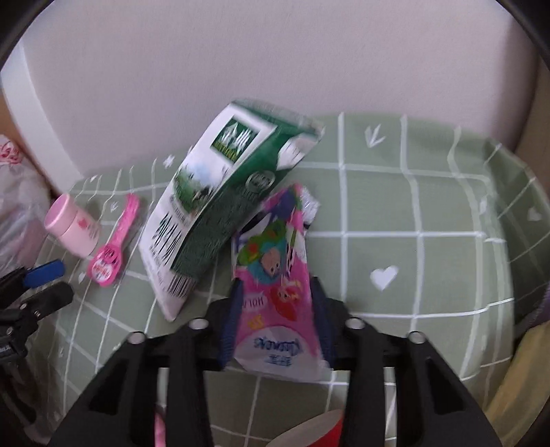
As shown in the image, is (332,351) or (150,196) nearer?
(332,351)

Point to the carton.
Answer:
(219, 199)

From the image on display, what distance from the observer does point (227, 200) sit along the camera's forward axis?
114 millimetres

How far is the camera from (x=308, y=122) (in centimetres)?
10.6

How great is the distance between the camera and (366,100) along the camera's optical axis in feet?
0.398

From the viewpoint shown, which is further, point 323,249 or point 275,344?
point 323,249

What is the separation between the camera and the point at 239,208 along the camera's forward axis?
11.8cm

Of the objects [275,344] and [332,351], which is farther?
[275,344]

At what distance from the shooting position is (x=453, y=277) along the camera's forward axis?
0.299ft

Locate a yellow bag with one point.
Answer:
[516,384]

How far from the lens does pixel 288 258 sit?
103 mm

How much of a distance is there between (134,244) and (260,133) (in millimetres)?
168

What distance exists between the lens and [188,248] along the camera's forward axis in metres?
0.121

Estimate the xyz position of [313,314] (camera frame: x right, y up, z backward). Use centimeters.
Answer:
(1.8, -3.9, -9.2)

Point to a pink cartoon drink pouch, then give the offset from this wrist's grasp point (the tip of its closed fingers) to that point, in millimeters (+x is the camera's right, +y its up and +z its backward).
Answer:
(275,293), offset (-1, 6, 28)

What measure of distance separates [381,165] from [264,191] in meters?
0.077

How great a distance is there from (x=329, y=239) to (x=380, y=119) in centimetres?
9.7

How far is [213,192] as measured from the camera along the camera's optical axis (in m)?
0.114

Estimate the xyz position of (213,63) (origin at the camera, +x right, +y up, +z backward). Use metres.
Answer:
(-0.045, 0.122, -0.114)

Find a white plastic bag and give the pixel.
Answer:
[18,212]

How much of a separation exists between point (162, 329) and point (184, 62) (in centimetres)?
20.7
